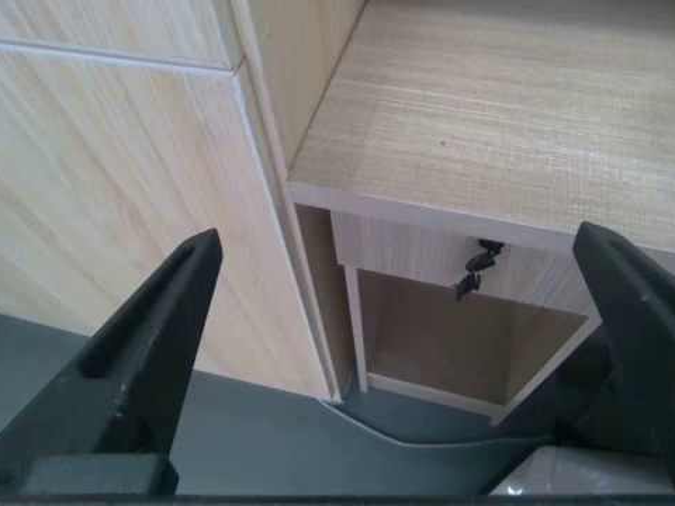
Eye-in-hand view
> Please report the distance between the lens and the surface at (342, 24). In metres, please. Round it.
Approx. 0.40 m
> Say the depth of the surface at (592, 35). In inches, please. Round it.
Approx. 16 in
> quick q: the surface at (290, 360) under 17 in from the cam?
No
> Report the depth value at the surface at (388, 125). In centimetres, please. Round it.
Approx. 36 cm
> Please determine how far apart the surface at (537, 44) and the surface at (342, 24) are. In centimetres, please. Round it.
Approx. 18 cm
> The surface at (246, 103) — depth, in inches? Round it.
Approx. 11 in
